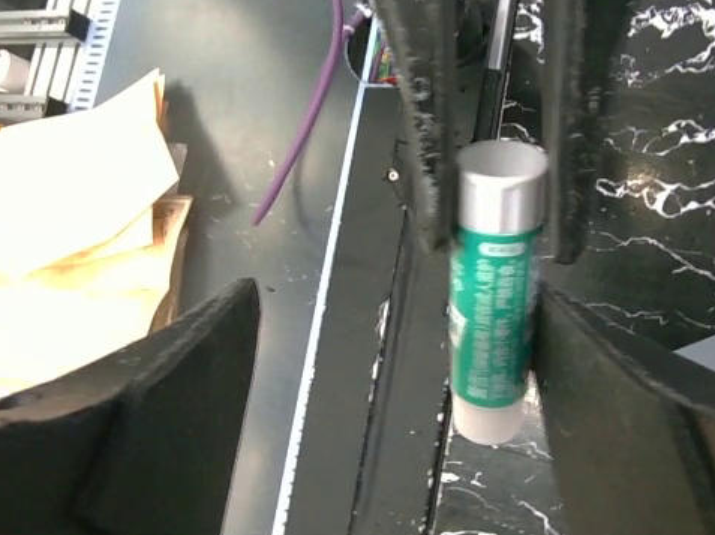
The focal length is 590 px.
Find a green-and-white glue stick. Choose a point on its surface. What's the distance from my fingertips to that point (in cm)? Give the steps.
Where the fingertips would meet: pixel (391, 292), depth ≈ 14.9 cm
Green-and-white glue stick: pixel (501, 218), depth ≈ 11.1 cm
Ahead = object depth − fingertip depth = 11.1 − 14.9 = -3.8 cm
Right of the fingertips ≈ 2.1 cm
Down from the fingertips ≈ -1.9 cm
Total distance = √(ahead² + right² + down²) = √((-3.8)² + 2.1² + (-1.9)²) = 4.7 cm
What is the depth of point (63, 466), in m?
0.063
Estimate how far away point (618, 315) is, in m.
0.431
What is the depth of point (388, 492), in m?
0.466
